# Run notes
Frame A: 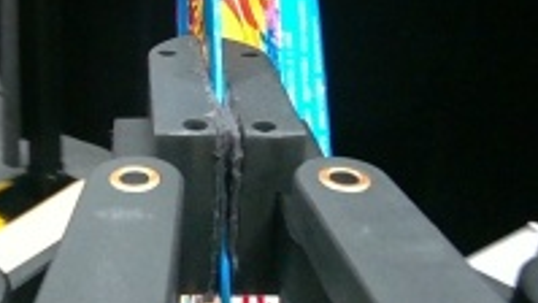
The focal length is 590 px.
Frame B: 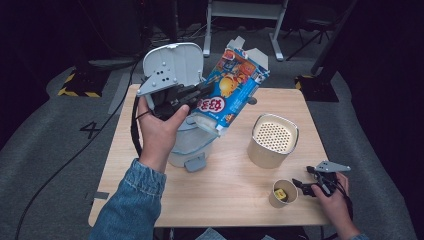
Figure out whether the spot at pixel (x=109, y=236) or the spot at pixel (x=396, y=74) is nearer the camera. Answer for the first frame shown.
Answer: spot at pixel (x=109, y=236)
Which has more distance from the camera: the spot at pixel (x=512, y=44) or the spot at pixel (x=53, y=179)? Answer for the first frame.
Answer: spot at pixel (x=53, y=179)
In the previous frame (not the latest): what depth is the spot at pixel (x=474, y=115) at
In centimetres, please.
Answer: 115.3
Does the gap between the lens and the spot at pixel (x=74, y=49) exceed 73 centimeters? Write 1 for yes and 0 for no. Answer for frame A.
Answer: 1
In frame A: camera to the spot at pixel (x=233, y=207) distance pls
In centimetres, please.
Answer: 9.1
